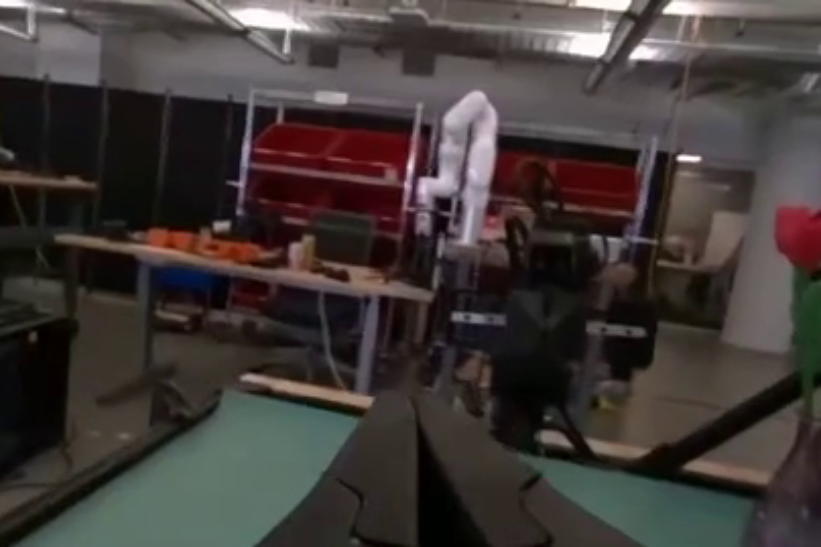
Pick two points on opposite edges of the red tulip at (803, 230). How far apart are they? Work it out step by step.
True span ≈ 5.1 cm
Endpoints: (803, 208), (803, 269)
Span in pixels = 269 - 208 = 61 px
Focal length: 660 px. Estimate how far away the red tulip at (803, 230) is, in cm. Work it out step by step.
Depth = focal length · true span / span in pixels = 660 · 5.1 / 61 = 55.2 cm
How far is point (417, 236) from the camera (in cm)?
299.8
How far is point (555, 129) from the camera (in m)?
4.807
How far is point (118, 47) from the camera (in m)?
5.153
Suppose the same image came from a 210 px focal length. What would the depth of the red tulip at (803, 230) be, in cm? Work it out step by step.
Depth = focal length · true span / span in pixels = 210 · 5.1 / 61 = 17.6 cm
